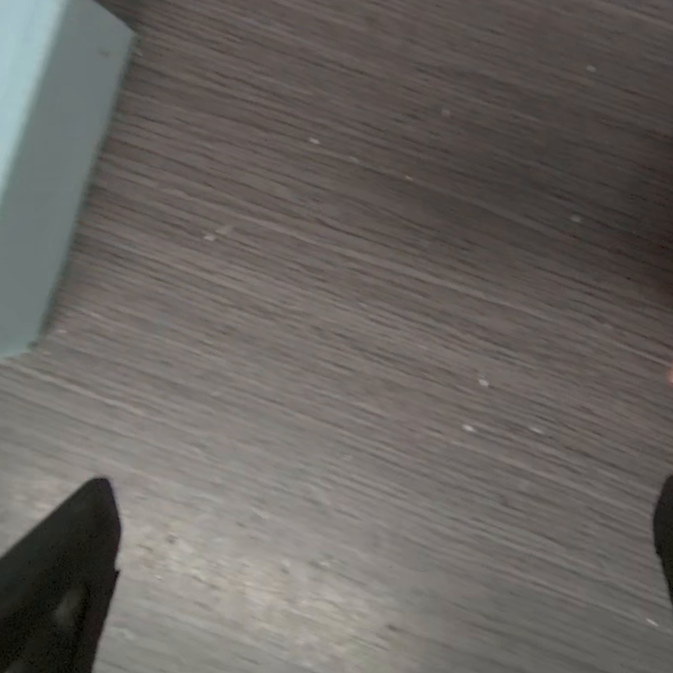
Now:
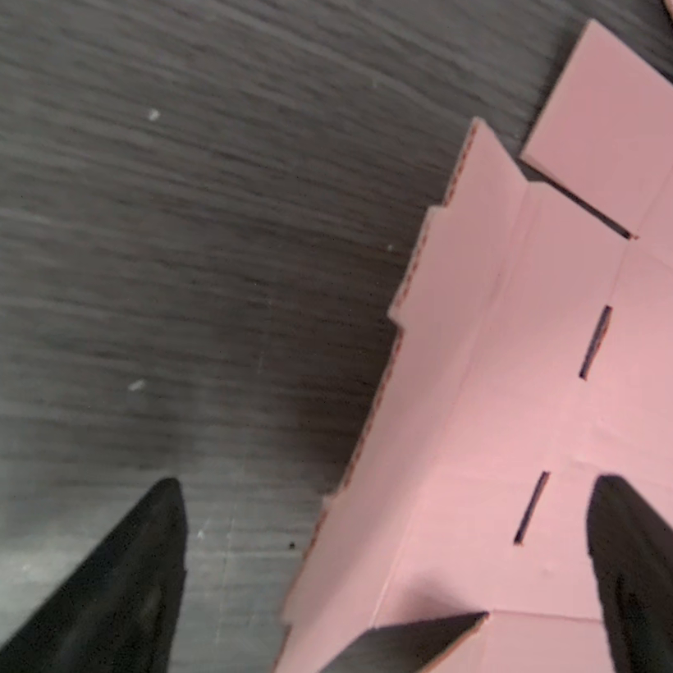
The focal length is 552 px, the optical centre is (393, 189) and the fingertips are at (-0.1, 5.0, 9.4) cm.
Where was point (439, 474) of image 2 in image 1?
out of view
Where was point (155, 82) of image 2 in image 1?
[593, 51]
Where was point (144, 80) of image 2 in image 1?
[588, 51]
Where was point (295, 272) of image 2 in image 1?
[671, 165]
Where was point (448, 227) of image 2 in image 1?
out of view
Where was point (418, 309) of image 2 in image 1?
out of view
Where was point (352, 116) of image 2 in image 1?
out of view
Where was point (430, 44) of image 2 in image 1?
out of view
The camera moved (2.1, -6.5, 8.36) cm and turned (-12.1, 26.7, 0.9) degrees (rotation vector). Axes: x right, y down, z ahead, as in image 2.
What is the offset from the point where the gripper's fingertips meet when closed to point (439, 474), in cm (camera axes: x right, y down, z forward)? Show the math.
In image 1: out of view, so can't triangulate
Depth ≈ 13.0 cm
Right of the camera ≈ 1.1 cm
Down from the camera ≈ 6.3 cm
Offset = (right, down, depth) - fingertips = (1.1, 6.3, 13.0) - (-0.1, 5.0, 9.4) = (1.2, 1.3, 3.6) cm
If I closed now, would that point be between the fingertips? no
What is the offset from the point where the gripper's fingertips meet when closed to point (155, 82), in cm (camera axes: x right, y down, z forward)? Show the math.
In image 1: (593, 51)
Lens distortion: small
Without the rotation = (593, 51) rotated by (12.1, -26.7, -0.9) degrees = (328, -73)
Parallax in x = 328 - 155 = 173 px
Pixels from centre = 328 - 393 = -65 px
Depth = (focal length * move right - pixels from centre * move ahead) / parallax = (552 * 2.1 - (-65) * 8.36) / 173 = (1159.2 - (-543.4)) / 173 = 1702.6 / 173 = 9.8 cm
Right of the camera = (x - centre x) * depth / focal length = (155 - 393) * 9.8 / 552 = -4.2 cm
Down from the camera = (y - centre y) * depth / focal length = (82 - 189) * 9.8 / 552 = -1.9 cm
Offset = (right, down, depth) - fingertips = (-4.2, -1.9, 9.8) - (-0.1, 5.0, 9.4) = (-4.1, -6.9, 0.4) cm
If I closed now, would that point be between the fingertips? no
